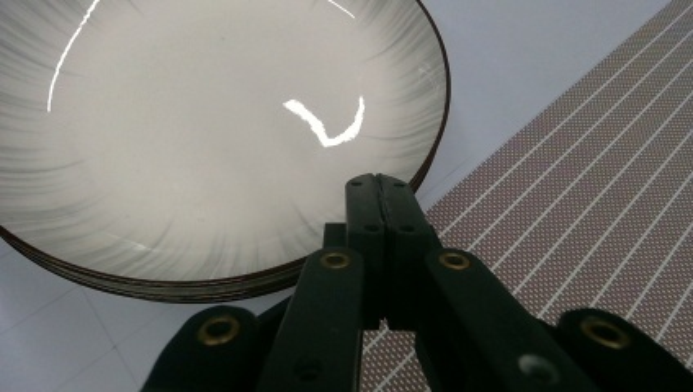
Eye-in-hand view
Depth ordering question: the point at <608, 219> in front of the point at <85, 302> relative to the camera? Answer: no
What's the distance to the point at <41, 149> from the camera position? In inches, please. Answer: 6.3 inches
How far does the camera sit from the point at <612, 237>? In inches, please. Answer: 6.5 inches
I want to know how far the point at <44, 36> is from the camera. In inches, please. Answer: 7.2 inches
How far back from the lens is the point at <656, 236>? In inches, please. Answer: 6.6 inches
